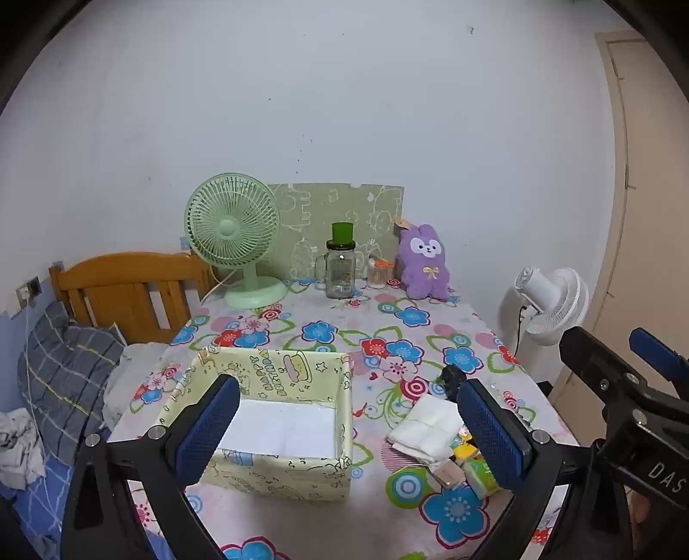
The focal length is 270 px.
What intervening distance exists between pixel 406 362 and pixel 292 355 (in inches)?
8.76

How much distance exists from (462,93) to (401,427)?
2.844 ft

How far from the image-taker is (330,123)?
0.598m

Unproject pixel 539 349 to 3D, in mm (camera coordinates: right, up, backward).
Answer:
(940, -235, -1035)

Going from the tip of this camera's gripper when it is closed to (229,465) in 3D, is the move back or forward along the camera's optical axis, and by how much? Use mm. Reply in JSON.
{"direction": "forward", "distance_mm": 57}

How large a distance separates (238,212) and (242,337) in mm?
252

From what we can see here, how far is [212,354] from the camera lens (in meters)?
0.312

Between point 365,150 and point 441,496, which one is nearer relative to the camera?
point 441,496

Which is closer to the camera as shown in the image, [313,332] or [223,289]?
[313,332]

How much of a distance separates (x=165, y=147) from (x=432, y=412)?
926mm

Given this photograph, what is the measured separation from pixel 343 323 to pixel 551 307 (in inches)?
26.94

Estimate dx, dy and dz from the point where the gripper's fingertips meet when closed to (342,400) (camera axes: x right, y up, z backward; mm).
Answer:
(-5, -66, -124)

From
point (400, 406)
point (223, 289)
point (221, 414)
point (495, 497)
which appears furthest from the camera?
point (223, 289)

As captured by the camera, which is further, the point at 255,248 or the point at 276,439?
the point at 255,248

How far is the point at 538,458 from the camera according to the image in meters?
0.053

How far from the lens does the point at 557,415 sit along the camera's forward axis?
302 millimetres

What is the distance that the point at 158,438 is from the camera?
6.1 cm

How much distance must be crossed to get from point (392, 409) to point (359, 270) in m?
0.508

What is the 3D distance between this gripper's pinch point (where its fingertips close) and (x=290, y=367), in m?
0.205

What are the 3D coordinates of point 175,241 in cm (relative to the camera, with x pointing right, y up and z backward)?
(-54.2, 18.7, -69.2)

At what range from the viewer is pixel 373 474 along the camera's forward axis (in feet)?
0.851

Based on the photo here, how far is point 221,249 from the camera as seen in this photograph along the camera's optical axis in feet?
1.666

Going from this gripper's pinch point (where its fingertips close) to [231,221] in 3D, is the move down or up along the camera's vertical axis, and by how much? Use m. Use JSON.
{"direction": "up", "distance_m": 0.195}

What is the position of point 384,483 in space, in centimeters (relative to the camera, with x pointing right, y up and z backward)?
(4.2, -20.7, -24.8)

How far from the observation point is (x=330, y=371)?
0.319 metres

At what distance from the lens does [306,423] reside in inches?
12.59

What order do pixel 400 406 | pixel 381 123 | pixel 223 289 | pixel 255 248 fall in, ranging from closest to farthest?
pixel 400 406 < pixel 255 248 < pixel 381 123 < pixel 223 289
